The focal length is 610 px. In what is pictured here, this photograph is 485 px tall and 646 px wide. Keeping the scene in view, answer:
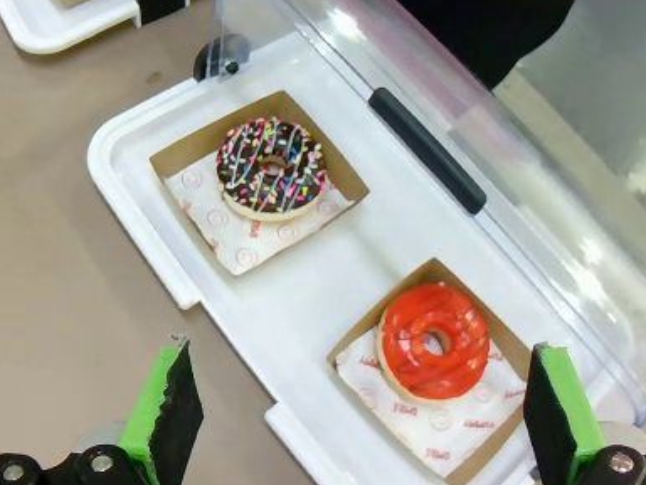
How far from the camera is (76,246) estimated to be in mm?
483

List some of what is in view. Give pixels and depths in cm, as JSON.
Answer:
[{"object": "red donut", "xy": [436, 342], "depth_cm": 48.5}]

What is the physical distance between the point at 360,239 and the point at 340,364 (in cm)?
11.6

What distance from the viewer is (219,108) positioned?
550 mm

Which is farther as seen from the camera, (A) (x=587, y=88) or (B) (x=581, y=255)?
(A) (x=587, y=88)

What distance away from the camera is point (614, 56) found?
2128mm

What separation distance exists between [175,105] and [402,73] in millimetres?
244

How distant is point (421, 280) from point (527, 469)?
180mm

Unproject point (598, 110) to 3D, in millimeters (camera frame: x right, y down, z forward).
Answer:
(984, -461, 1986)

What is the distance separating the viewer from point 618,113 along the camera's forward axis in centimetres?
200.1

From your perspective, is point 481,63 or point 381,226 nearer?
point 381,226

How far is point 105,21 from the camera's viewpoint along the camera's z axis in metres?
0.547

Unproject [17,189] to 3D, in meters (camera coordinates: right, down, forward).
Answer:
(-0.271, -0.042, 0.493)

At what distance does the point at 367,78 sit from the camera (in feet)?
1.192

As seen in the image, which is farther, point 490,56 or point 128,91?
point 490,56

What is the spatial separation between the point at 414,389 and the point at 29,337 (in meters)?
0.306

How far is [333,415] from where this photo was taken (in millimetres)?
461

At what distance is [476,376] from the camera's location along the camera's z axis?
1.527 ft
